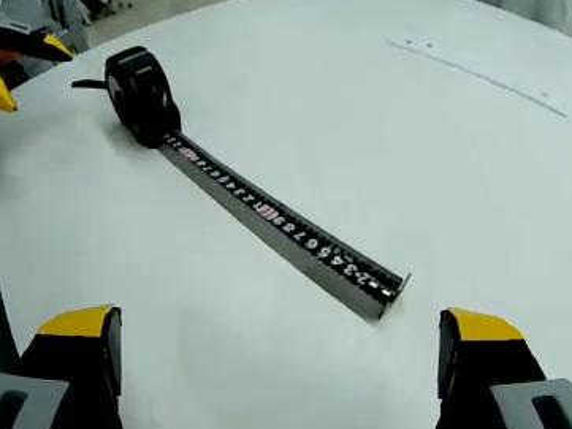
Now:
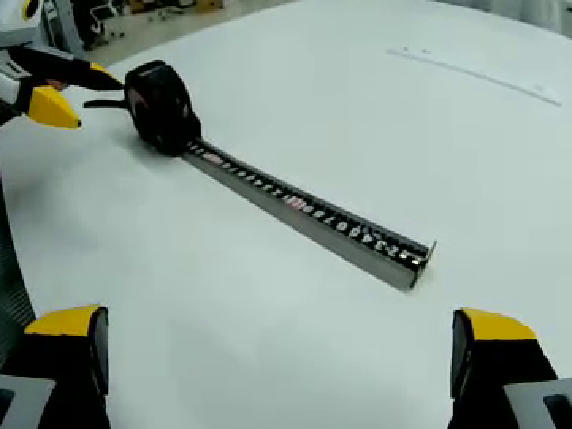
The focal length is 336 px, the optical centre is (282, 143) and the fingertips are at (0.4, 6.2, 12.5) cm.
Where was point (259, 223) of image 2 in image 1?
[229, 230]
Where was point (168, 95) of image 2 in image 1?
[146, 85]
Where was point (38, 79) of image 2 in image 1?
out of view
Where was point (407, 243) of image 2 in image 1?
[379, 270]
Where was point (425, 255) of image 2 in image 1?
[397, 286]
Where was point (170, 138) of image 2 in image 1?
[147, 129]
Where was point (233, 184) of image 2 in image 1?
[206, 184]
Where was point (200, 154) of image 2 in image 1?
[176, 148]
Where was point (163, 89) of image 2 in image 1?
[141, 78]
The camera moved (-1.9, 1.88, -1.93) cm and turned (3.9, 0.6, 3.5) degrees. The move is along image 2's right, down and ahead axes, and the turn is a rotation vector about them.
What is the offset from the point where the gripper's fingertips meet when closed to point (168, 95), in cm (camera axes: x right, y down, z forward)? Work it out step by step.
Match in image 1: (146, 85)
Lens distortion: too large to triangulate
Depth ≈ 30.8 cm
Right of the camera ≈ -11.0 cm
Down from the camera ≈ -4.6 cm
From the fingertips = (right, down, depth) − fingertips = (-11.0, -4.6, 30.8) − (0.4, 6.2, 12.5) = (-11.4, -10.8, 18.3) cm
Between the fingers? no
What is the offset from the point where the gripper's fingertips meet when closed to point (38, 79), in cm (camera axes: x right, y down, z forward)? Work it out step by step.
Match in image 1: out of view, so can't triangulate
Depth ≈ 22.2 cm
Right of the camera ≈ -20.2 cm
Down from the camera ≈ -5.3 cm
From the fingertips = (right, down, depth) − fingertips = (-20.2, -5.3, 22.2) − (0.4, 6.2, 12.5) = (-20.6, -11.5, 9.7) cm
Between the fingers? no
